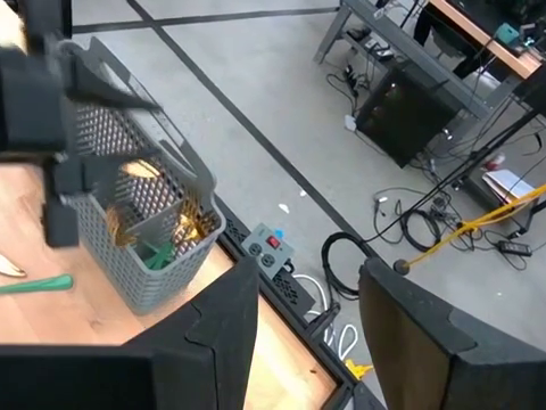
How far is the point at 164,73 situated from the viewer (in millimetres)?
2029

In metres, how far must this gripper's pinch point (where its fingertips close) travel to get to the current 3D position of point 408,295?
0.036

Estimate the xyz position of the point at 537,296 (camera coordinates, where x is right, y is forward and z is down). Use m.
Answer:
(1.577, 2.146, 0.546)

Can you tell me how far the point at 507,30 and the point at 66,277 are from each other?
245.5cm

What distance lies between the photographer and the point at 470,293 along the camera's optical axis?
76.74 inches

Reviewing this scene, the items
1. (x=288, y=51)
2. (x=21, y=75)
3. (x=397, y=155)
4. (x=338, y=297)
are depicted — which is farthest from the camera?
(x=288, y=51)

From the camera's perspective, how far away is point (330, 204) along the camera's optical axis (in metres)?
1.929

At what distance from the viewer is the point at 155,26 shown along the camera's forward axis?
7.386 ft

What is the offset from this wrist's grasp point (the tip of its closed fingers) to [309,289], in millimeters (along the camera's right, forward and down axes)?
(148, 1463, 346)

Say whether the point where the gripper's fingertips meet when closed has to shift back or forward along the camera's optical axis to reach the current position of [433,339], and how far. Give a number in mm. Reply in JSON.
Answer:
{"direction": "back", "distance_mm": 44}

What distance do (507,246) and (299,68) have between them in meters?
1.830

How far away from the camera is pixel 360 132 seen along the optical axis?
96.32 inches

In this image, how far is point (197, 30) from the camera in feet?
7.896

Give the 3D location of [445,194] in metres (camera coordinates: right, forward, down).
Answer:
(1.129, 2.382, -0.071)

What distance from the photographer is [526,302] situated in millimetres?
2072

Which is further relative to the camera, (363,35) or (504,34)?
(363,35)

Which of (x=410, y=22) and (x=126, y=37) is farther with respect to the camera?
(x=410, y=22)

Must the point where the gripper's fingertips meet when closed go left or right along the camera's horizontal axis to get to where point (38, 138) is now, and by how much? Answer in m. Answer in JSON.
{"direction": "left", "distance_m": 0.151}

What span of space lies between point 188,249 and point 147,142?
136mm

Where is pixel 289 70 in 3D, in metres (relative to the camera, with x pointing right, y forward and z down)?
(0.116, 2.568, -0.946)

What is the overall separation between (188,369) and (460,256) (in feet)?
7.671

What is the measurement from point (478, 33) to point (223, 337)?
2.477m

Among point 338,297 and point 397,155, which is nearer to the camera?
point 338,297

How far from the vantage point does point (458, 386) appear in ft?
0.189

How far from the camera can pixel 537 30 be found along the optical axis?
7.001 feet

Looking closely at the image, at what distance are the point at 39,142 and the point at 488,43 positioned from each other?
2386 millimetres

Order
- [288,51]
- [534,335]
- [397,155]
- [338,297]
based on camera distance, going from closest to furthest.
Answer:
[338,297] < [534,335] < [397,155] < [288,51]
